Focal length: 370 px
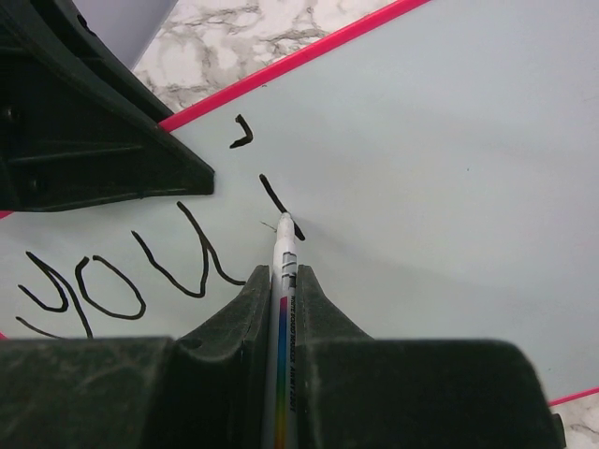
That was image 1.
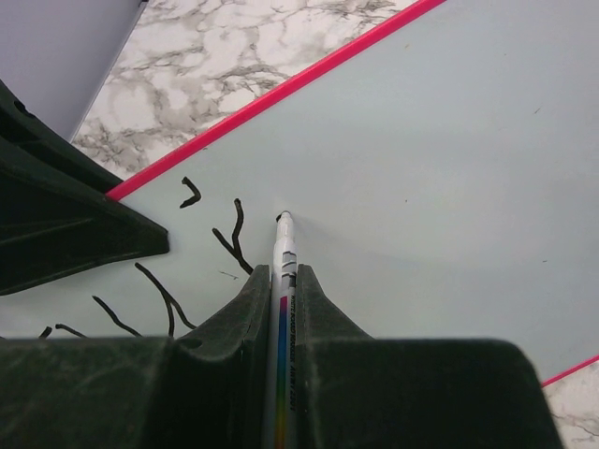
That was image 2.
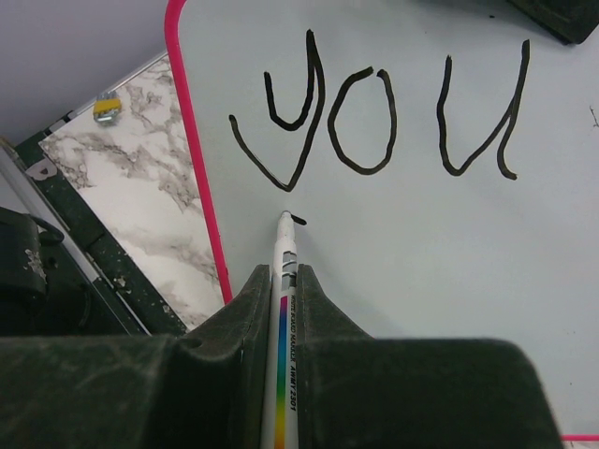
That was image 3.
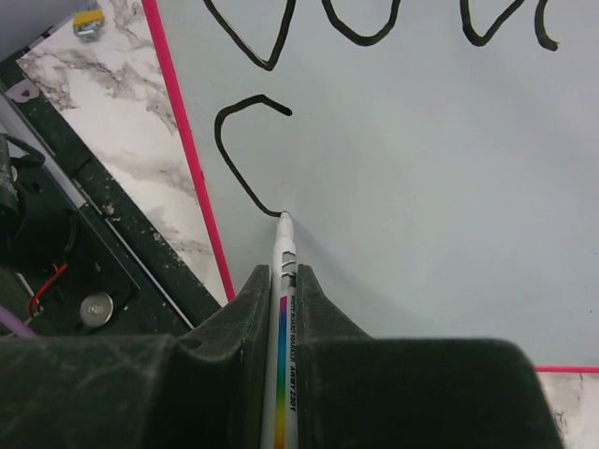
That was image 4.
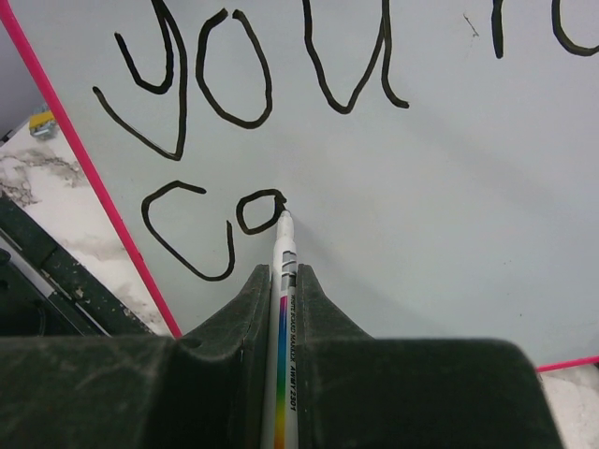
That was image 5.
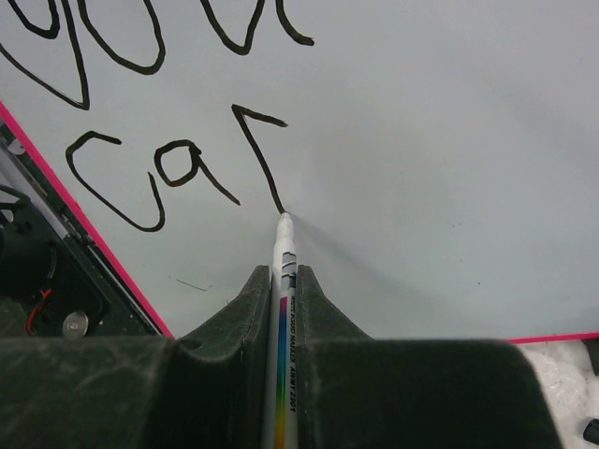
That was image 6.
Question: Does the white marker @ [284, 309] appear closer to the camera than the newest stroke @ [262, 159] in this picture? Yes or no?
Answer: yes

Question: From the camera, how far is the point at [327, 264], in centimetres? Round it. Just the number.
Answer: 21

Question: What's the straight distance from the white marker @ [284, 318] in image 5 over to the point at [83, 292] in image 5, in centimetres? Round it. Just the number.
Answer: 34

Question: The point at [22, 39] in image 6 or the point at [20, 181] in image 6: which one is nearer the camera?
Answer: point at [22, 39] in image 6

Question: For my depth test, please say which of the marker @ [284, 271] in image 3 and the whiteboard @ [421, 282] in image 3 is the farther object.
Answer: whiteboard

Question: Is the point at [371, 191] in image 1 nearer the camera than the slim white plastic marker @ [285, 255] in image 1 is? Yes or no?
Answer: no

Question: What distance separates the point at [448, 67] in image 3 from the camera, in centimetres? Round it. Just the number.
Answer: 15

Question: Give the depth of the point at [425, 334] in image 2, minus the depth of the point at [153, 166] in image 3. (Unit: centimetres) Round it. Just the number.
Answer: -19

